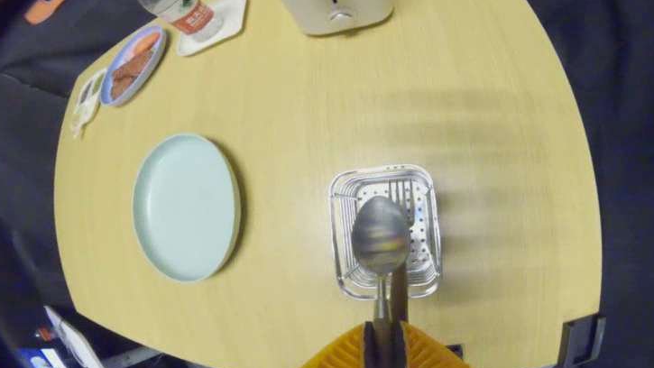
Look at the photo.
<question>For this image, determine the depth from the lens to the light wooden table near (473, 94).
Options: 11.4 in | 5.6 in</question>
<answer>11.4 in</answer>
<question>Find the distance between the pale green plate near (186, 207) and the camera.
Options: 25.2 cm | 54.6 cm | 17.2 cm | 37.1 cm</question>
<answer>37.1 cm</answer>
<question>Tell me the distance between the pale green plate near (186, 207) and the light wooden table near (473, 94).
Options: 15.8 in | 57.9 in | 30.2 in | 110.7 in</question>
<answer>15.8 in</answer>
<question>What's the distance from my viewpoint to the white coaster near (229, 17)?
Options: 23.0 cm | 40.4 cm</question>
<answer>40.4 cm</answer>
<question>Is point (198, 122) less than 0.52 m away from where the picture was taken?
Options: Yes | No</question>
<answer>Yes</answer>
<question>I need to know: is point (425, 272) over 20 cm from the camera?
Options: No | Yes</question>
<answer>Yes</answer>
